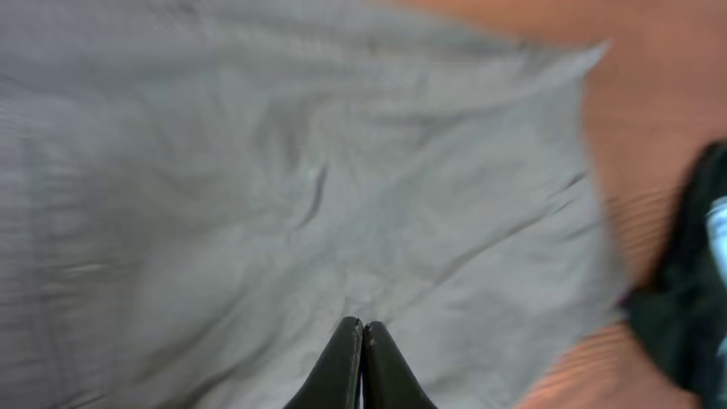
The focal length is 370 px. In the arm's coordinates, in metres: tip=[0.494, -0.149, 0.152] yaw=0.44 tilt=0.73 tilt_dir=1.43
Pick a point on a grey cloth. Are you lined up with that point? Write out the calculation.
Grey cloth: pixel (291, 164)
Going straight down, the gripper lands at: (254, 288)
Offset right in the image ≈ 0.021 m
Offset up in the image ≈ 0.083 m
Image right, in the arm's axes = (cos(yaw), sin(yaw)) = (cos(0.44), sin(0.44)) = (0.905, 0.426)
Image up, in the arm's axes = (-sin(yaw), cos(yaw)) = (-0.426, 0.905)
Move = offset right × image right + offset up × image up = 0.021 × (0.905, 0.426) + 0.083 × (-0.426, 0.905) = (-0.016, 0.084) m
New position = tip + move = (0.494, -0.149) + (-0.016, 0.084) = (0.478, -0.065) m
Distance to move = √((-0.016)² + 0.084²) = 0.086 m
Lined up (within 0.02 m)? 0.086 ≥ 0.02, so no
